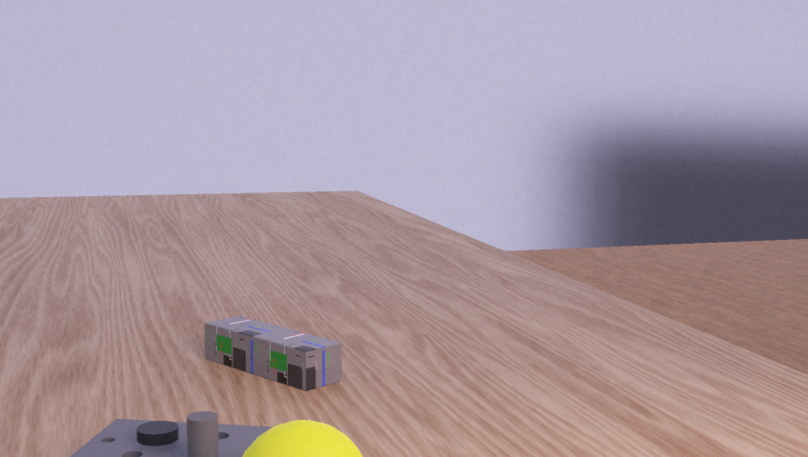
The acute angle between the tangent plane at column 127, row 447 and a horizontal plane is 2 deg.
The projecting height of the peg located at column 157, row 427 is 0.7 centimetres.
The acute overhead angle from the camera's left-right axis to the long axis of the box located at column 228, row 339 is 43 deg.
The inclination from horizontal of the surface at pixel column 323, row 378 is 90 deg.
